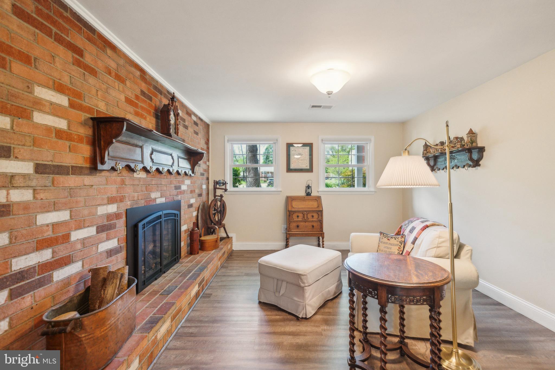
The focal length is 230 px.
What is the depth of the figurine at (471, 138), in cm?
265.1
